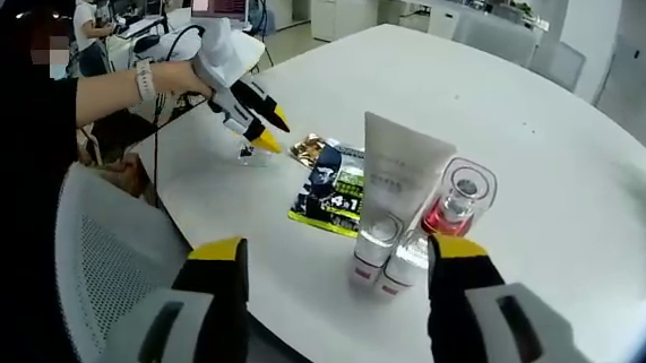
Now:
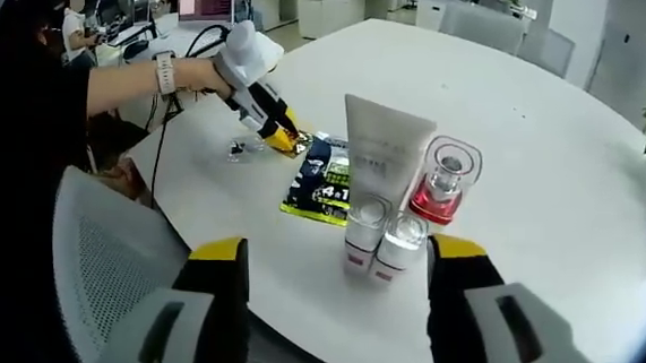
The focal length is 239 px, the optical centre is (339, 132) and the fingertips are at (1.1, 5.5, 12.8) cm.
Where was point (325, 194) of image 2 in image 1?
[333, 204]
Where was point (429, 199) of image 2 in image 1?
[441, 219]
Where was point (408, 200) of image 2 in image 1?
[421, 219]
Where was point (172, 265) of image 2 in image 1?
[173, 265]
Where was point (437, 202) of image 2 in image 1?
[449, 223]
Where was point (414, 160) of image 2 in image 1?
[430, 181]
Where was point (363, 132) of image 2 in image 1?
[381, 151]
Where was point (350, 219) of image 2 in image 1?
[360, 235]
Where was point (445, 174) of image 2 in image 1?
[459, 198]
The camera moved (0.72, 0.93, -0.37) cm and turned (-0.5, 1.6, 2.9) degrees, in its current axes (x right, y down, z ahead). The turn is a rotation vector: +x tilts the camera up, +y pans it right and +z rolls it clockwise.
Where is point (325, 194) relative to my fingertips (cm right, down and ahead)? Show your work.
In image 1: (333, 204)
Lens distortion: small
With the camera's turn undone = (333, 204) rotated by (0.5, -1.6, -2.9) degrees = (330, 202)
Disparity in y = 202 − 194 = 8 px, too small to triangulate
Depth by eye ≈ 30.9 cm
Right of the camera ≈ -1.9 cm
Down from the camera ≈ 8.2 cm
Offset = (right, down, depth) − fingertips = (-1.9, 8.2, 30.9) − (1.1, 5.5, 12.8) = (-3.0, 2.7, 18.1) cm
Is that point where the fingertips would close? no
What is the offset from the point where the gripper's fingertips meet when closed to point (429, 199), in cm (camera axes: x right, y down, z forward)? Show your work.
In image 1: (441, 219)
Lens distortion: too large to triangulate
Depth by eye ≈ 15.4 cm
Right of the camera ≈ 6.3 cm
Down from the camera ≈ 4.7 cm
Offset = (right, down, depth) − fingertips = (6.3, 4.7, 15.4) − (1.1, 5.5, 12.8) = (5.2, -0.8, 2.6) cm
Is that point where the fingertips would close? no
